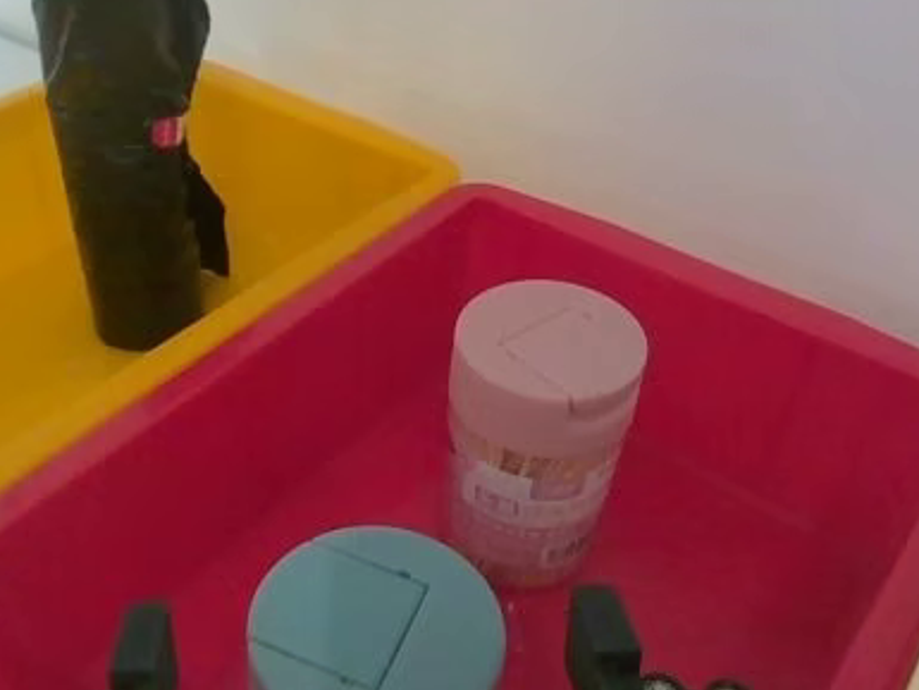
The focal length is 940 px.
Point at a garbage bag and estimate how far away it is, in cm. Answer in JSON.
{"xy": [120, 3], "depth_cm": 26.8}
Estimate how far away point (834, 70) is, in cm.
30.4
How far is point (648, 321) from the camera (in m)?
0.297
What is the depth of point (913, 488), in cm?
26.2
